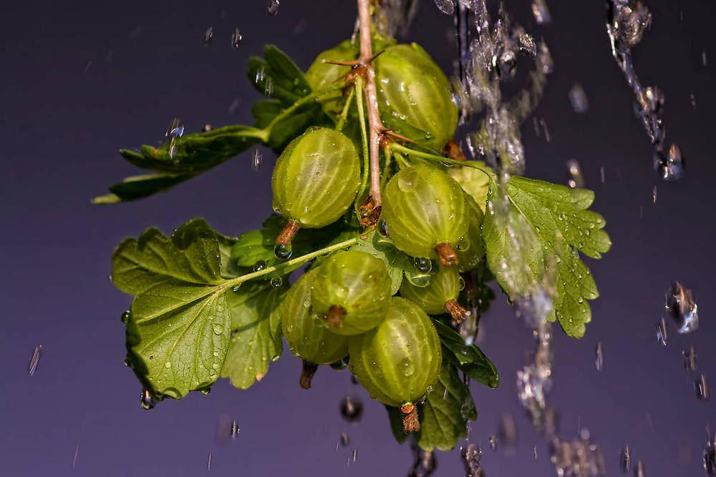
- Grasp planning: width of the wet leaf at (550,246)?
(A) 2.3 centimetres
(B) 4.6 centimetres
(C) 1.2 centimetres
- (A)
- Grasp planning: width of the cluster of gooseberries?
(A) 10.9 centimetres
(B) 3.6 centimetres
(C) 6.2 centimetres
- (B)
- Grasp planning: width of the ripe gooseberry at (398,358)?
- 1.6 centimetres.
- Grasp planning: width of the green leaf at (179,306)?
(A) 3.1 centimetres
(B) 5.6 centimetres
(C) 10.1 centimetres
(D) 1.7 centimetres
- (A)
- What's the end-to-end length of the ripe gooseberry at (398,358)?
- 2.3 centimetres.
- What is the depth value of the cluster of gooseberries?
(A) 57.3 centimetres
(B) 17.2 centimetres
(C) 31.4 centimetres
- (B)
